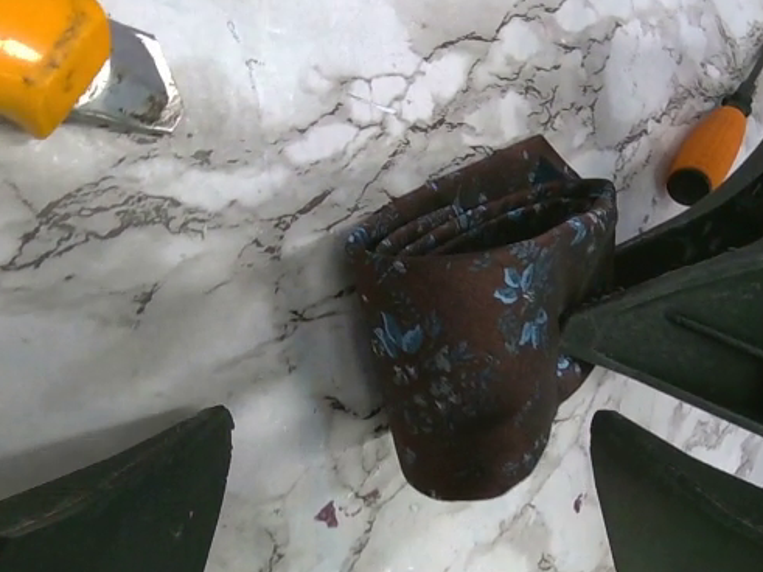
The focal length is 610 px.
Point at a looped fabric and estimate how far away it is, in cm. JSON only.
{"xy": [474, 265], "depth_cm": 14.9}
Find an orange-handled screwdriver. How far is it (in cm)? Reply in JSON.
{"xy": [706, 156], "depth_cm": 29.9}
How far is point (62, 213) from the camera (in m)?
0.125
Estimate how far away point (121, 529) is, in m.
0.097
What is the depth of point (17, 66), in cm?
10.2
